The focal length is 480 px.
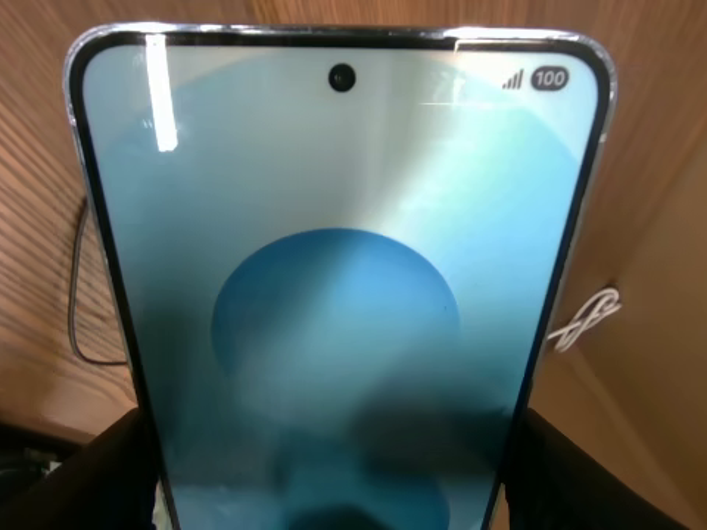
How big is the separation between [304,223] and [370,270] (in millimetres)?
12

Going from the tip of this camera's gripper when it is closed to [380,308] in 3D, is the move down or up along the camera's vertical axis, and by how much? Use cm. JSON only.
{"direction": "up", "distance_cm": 2.7}

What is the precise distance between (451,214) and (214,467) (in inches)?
2.45

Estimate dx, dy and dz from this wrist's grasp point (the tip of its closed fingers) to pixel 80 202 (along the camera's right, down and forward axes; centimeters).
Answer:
(-15.5, -7.0, 17.6)

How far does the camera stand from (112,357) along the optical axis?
1.319 ft

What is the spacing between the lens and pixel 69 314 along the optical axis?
0.339 meters

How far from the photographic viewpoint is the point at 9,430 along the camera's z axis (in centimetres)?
42.7

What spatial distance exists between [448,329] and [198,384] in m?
0.042

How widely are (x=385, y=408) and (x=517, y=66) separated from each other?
0.057 meters

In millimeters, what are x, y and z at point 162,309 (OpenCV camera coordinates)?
(-30, 7, 73)

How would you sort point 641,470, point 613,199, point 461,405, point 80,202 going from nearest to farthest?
point 461,405, point 80,202, point 613,199, point 641,470

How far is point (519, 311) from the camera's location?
0.076 metres

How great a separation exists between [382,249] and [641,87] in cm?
42.0

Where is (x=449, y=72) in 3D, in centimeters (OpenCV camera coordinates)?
(1.2, -2.4, 6.1)

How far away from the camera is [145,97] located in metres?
0.061

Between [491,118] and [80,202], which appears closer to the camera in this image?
[491,118]

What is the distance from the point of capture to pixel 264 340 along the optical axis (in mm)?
76

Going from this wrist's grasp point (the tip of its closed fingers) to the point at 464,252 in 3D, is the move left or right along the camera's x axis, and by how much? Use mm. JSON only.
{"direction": "right", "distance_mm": 21}

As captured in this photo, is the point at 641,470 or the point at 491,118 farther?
the point at 641,470

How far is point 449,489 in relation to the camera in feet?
0.301

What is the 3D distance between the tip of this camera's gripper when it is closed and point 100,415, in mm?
473

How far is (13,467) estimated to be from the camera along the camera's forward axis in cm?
43.1

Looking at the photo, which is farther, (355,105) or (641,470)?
(641,470)

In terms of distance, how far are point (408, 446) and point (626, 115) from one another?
1.404 ft

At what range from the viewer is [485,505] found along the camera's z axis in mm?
94

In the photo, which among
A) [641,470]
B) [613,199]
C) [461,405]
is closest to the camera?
[461,405]

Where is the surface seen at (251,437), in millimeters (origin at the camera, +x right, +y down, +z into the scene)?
(-18, 31, 84)
